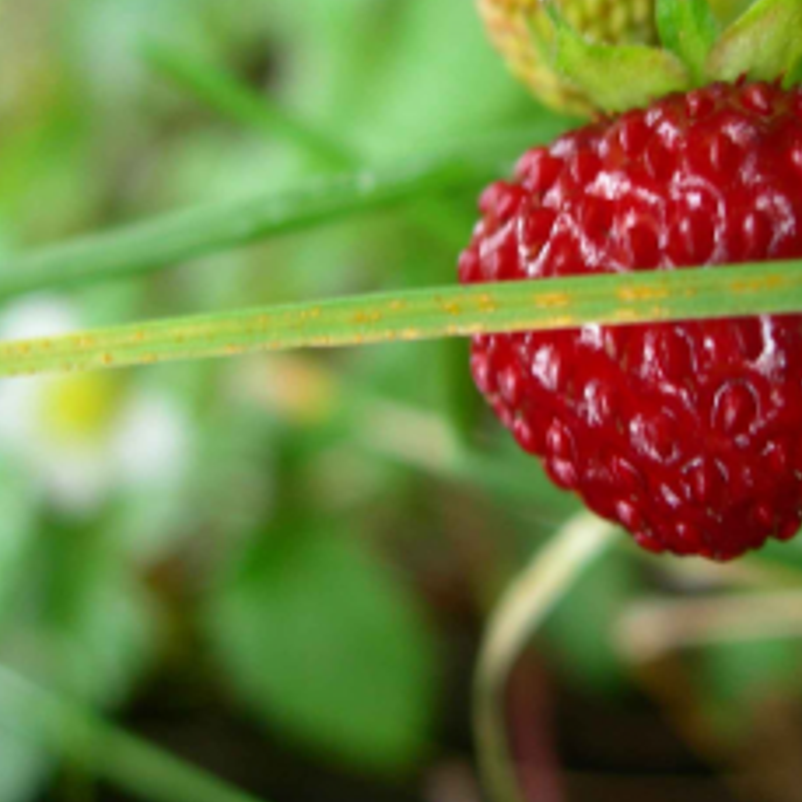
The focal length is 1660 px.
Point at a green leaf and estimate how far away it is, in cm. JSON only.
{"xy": [327, 646], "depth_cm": 10.0}
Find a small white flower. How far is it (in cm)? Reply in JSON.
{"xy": [82, 422], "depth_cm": 11.0}
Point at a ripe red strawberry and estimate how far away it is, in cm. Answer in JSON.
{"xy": [719, 379], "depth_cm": 3.8}
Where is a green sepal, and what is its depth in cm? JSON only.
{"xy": [607, 64], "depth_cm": 4.1}
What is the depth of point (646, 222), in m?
0.039
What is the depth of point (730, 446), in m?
0.038
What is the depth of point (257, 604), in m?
0.102
